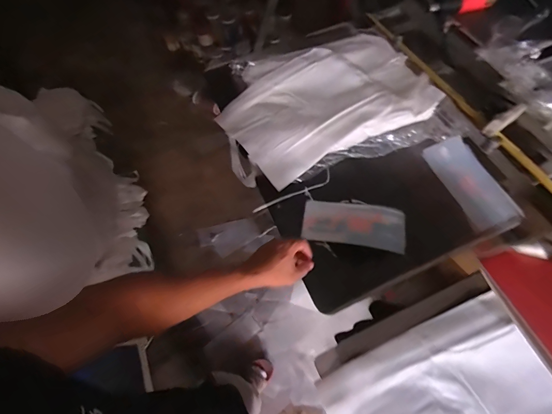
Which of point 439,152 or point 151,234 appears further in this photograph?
point 151,234

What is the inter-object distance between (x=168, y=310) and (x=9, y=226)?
71.8 cm

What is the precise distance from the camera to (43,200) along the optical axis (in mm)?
904

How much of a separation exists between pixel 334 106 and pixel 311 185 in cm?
23.3

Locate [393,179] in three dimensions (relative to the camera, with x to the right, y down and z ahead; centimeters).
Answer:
(31.0, -7.3, 82.4)

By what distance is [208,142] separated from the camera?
186.5 cm

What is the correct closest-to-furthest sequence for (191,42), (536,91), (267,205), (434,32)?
(267,205), (536,91), (434,32), (191,42)

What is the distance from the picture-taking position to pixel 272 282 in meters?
0.558

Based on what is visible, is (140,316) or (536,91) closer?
(140,316)

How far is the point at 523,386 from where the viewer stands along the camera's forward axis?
485 mm

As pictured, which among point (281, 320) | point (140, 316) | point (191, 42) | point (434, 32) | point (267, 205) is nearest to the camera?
point (140, 316)

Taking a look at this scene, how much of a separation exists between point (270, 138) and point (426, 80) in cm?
48.2

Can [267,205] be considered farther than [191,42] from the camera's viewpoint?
No

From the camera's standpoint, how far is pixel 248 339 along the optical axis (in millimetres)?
1403

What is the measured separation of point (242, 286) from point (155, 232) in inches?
50.97

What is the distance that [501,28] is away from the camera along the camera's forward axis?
91.6 centimetres

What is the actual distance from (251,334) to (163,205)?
2.910ft

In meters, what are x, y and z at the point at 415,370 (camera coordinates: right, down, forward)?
(0.224, 0.263, 0.502)

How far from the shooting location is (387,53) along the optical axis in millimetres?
965

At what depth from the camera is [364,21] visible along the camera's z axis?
4.017ft

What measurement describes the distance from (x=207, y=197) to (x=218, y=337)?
2.614 feet

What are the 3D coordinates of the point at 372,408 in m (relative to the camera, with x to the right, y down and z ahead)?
(0.149, 0.310, 0.482)

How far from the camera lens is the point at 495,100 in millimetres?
999
